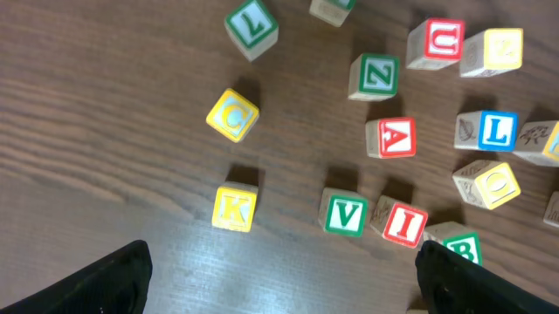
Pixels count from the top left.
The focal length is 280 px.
### If the yellow cube located at [231, 118] and the red-faced cube located at [389, 132] were both pushed rightward across the camera's view, which of the red-faced cube located at [389, 132] or the yellow cube located at [231, 118] would be in the lead?
(A) the yellow cube (B) the red-faced cube
(B)

### Would a gripper entering from the left border of the photo reach the red-faced cube located at [389, 132] sooner than one entering from the right border?
(A) yes (B) no
(B)

